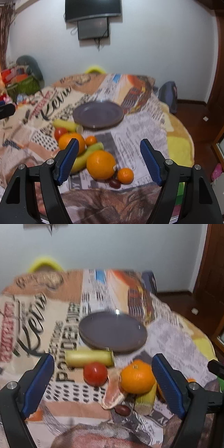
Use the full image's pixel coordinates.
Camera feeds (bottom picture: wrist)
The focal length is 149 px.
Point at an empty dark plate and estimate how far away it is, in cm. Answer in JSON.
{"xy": [113, 331], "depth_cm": 43.0}
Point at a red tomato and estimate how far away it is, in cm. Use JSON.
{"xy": [95, 373], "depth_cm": 26.8}
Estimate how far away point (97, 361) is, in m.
0.29
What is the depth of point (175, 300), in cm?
195.6
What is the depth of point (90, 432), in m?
0.18
